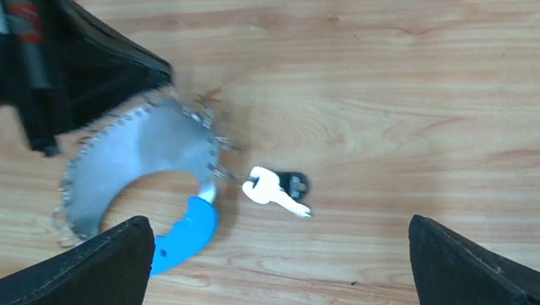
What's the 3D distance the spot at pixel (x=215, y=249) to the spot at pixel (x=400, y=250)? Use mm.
Approximately 139 mm.

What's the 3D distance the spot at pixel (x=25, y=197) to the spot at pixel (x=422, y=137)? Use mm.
Approximately 349 mm.

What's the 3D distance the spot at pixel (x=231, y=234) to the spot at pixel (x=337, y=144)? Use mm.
Approximately 106 mm.

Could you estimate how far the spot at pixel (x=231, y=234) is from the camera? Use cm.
About 33.3 cm.

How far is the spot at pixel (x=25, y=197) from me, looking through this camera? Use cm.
40.0 cm.

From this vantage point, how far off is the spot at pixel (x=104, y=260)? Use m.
Approximately 0.109 m.

